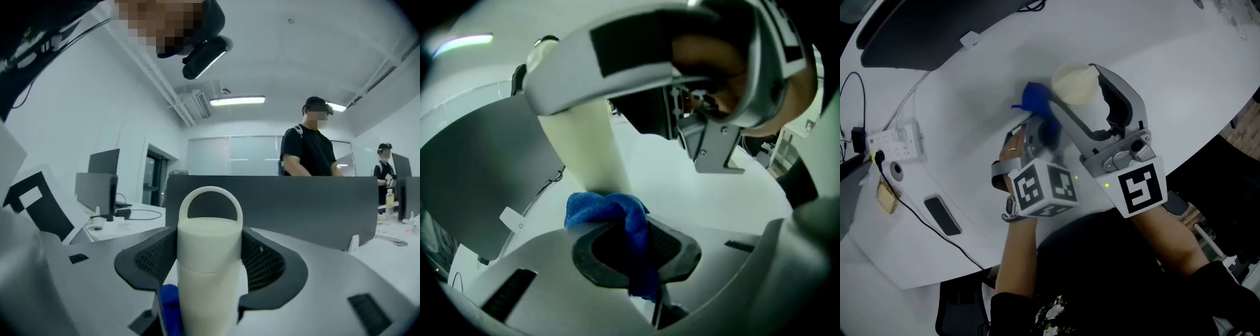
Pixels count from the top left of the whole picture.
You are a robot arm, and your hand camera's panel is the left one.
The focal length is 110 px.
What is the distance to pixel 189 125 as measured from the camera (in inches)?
121.09

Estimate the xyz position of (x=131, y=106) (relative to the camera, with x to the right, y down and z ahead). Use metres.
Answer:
(-1.303, -1.045, 1.515)

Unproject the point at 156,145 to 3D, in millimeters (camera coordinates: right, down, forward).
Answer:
(-1129, -479, 2208)

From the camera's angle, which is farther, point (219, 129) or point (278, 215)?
point (219, 129)

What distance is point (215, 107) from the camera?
3.04 meters

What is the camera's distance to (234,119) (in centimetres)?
282.2

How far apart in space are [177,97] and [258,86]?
2023mm

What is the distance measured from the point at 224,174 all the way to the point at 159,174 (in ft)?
5.37

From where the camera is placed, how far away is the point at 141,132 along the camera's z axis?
1.80 meters

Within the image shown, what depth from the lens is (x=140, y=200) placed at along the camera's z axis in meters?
1.77

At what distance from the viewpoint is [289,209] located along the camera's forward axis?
26.6 cm

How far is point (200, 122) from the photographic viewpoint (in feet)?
10.13

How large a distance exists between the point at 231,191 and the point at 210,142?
269.4cm

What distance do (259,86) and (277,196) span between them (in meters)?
3.20

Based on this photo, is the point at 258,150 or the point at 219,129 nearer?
the point at 258,150

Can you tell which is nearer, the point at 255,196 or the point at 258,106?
the point at 255,196

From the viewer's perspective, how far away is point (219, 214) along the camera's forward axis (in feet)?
0.97

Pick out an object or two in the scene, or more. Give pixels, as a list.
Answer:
- cloth (168, 318)
